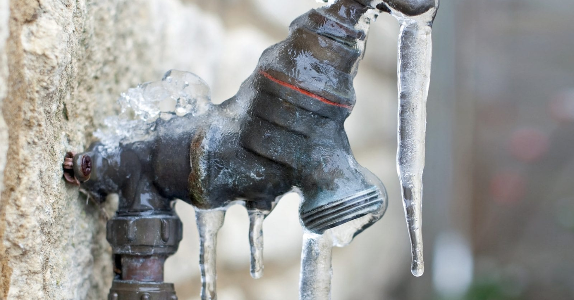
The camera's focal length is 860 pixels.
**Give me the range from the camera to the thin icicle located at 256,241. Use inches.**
11 in

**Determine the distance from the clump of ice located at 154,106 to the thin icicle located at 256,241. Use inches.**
2 in

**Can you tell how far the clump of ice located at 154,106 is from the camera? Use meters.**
0.29 m

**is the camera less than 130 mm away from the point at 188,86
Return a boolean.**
false

